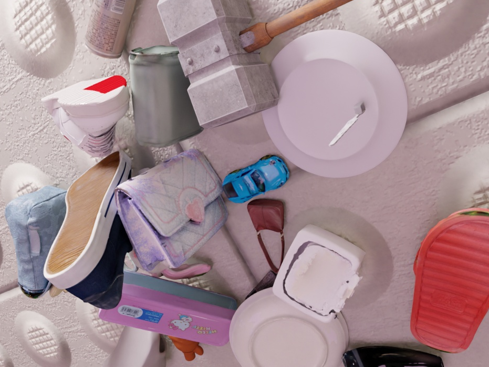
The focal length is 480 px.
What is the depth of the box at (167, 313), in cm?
75.1
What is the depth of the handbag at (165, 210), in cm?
67.0
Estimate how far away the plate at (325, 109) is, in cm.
60.1
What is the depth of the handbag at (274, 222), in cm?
70.8
